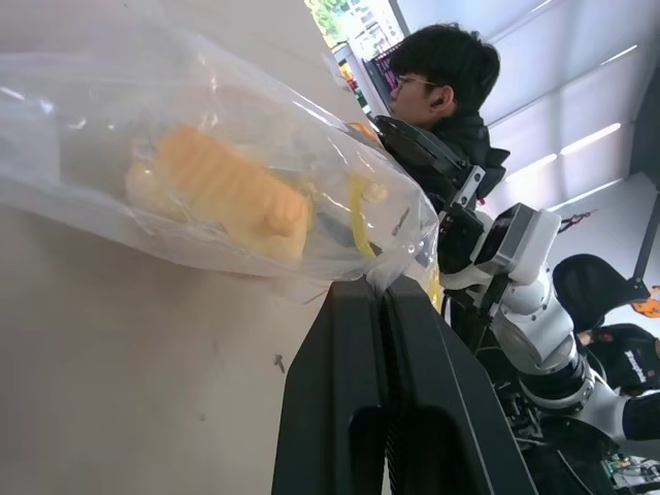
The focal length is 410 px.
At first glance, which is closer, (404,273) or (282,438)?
(282,438)

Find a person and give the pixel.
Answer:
(444, 93)

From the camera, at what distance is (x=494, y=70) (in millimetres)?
998

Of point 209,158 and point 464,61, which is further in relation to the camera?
point 464,61

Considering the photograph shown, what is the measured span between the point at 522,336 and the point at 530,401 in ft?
0.340

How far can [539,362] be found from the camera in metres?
0.349

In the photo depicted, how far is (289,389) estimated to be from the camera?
0.065 meters

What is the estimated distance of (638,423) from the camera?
0.357 metres

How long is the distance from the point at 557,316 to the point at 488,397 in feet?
1.043

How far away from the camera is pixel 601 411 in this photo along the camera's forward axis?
1.228ft

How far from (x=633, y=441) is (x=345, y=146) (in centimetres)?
39.8

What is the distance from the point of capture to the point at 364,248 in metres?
0.113

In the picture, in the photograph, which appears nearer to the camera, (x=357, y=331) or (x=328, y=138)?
(x=357, y=331)

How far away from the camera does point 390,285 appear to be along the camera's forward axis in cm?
8.8

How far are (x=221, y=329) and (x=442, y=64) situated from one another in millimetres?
999

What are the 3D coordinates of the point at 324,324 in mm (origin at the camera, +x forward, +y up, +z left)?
(75, -13, 2)

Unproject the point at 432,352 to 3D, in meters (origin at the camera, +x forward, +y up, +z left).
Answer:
(0.066, -0.016, -0.016)

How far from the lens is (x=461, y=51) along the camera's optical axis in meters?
0.976
